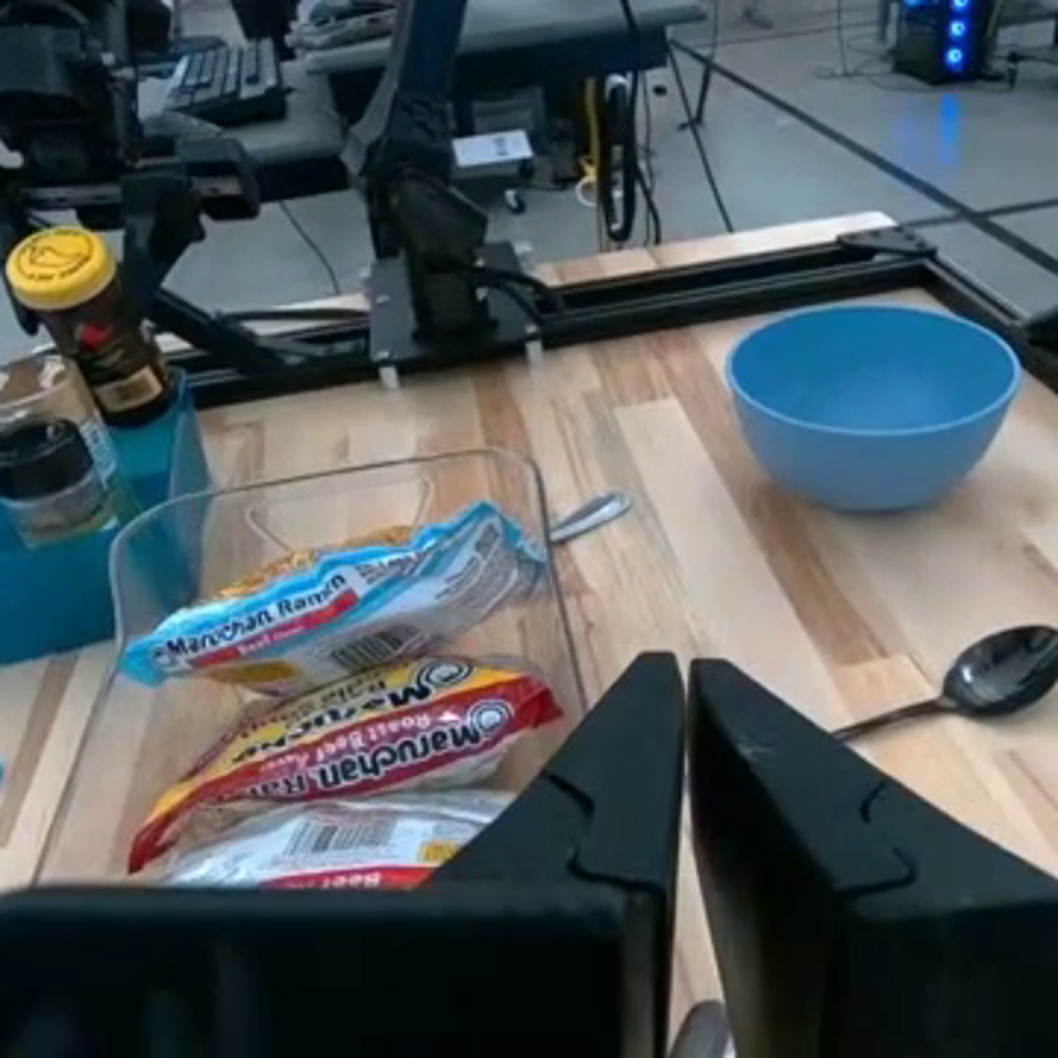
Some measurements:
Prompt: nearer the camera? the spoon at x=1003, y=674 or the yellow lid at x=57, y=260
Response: the spoon

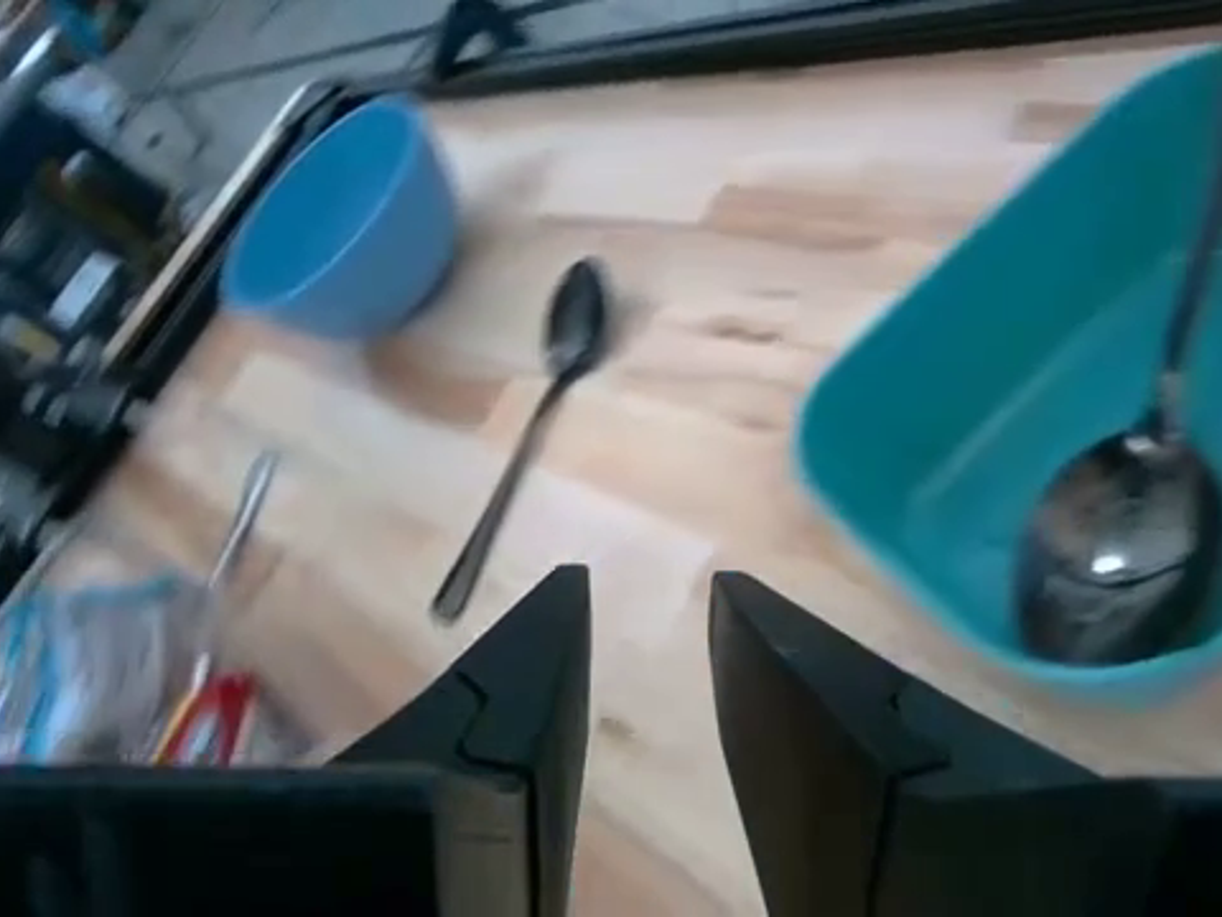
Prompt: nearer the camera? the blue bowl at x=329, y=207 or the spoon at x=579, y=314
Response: the spoon

